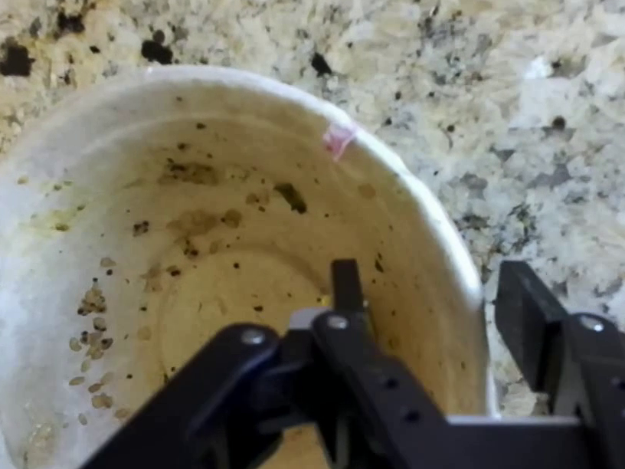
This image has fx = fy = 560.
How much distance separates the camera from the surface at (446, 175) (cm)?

Close to 22.0 cm.

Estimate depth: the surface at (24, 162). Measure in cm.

I'd say 17.0 cm.

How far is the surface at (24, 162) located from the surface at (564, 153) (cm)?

I'd say 18.3 cm.

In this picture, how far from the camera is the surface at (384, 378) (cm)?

I'd estimate 9.6 cm.

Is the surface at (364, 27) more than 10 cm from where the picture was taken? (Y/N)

Y

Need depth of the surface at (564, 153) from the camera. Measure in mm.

Roughly 207 mm.

